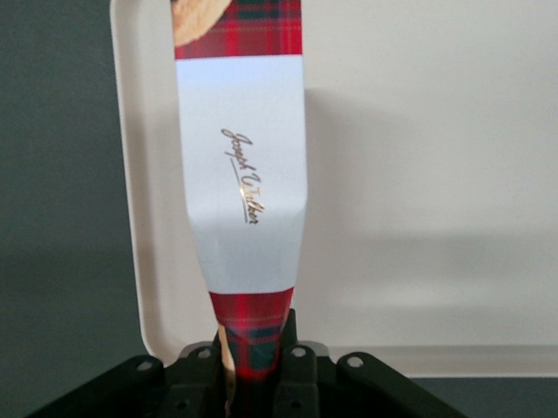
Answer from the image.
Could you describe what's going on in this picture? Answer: A black gripper is holding a package with red tartan sections and a pale middle band printed with gold script. Beneath it is a white tray with rounded corners, resting on a dark grey-green surface.
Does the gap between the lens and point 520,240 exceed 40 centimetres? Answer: No.
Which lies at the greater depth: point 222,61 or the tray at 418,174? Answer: The tray at 418,174.
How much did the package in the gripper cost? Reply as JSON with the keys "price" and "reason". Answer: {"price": null, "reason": "No price can be seen in the photo, so I can't tell."}
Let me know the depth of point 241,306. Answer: 10.6 centimetres.
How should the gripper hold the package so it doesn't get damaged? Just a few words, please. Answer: Gently, without squeezing hard.
